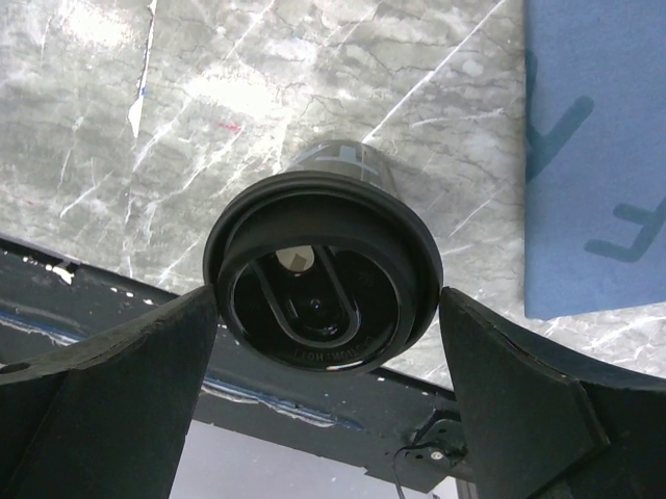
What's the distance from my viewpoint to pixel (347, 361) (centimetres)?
15.8
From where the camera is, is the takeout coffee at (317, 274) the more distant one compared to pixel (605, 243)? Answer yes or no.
no
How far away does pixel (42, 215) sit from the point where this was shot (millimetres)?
261
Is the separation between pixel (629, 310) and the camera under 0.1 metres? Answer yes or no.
no
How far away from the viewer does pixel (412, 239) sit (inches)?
5.6
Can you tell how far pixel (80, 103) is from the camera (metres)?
0.221
